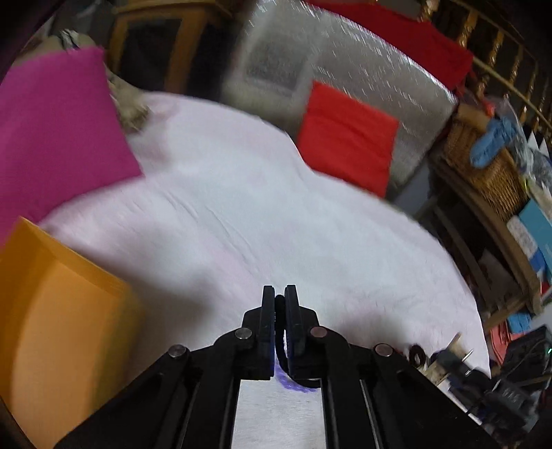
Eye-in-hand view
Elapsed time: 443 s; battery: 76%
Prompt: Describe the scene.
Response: A bed with a white cover fills most of the view, with a silvery headboard and a bright cushion at its far end. Cluttered wooden furniture holding a basket and cloths stands to the right, and a yellow-orange object is in the left foreground. Black gripper parts reach in from the bottom.

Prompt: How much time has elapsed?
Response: 443 seconds have elapsed.

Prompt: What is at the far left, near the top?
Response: It looks like a magenta cushion.

Prompt: How far apart are the silver padded headboard at (362, 75) and the red cushion at (347, 137) in real space, point to point (cm)?
Response: 30.9 centimeters

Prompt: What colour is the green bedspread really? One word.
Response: White

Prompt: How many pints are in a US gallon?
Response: Eight pints.

